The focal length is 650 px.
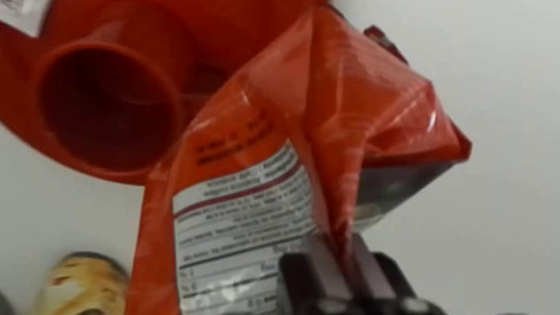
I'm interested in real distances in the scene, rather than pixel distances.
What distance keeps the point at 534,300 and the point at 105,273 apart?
0.344 meters

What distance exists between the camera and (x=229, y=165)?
190 mm

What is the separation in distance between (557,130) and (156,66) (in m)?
0.263

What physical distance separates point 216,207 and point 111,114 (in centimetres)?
29.4

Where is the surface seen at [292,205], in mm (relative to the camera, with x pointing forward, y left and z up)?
(176, -3, -13)

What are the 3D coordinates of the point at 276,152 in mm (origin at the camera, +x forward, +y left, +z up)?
(185, 1, 1)

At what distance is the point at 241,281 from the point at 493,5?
30.1cm

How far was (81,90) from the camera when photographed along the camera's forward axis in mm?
441

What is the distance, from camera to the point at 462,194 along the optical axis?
479mm

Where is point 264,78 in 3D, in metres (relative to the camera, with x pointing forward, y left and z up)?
(0.199, 0.005, 0.024)

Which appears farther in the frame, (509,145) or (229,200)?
(509,145)

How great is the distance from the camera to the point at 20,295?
582mm

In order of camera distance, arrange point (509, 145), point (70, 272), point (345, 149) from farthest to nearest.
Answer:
1. point (70, 272)
2. point (509, 145)
3. point (345, 149)

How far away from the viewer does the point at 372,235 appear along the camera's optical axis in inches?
19.95

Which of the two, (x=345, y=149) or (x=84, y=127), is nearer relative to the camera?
(x=345, y=149)

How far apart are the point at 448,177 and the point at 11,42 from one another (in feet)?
1.060

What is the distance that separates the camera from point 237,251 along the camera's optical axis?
175 mm

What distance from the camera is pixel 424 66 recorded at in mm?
434

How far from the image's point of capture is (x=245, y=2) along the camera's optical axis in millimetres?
422

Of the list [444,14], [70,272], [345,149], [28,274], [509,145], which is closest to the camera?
[345,149]

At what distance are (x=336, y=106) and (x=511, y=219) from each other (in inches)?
13.85

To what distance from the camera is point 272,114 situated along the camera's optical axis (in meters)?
0.191

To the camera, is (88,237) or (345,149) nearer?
(345,149)
